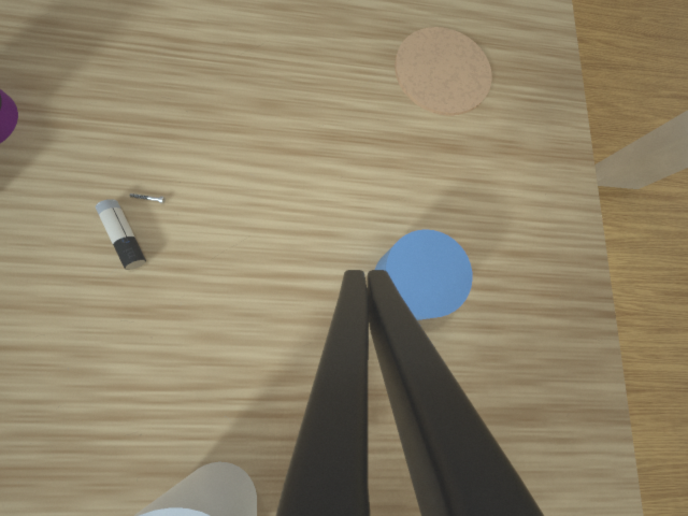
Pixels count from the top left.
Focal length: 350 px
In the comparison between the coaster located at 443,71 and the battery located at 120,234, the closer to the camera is the battery.
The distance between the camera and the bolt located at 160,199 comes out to 255 mm.
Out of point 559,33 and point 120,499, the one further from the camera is point 559,33.
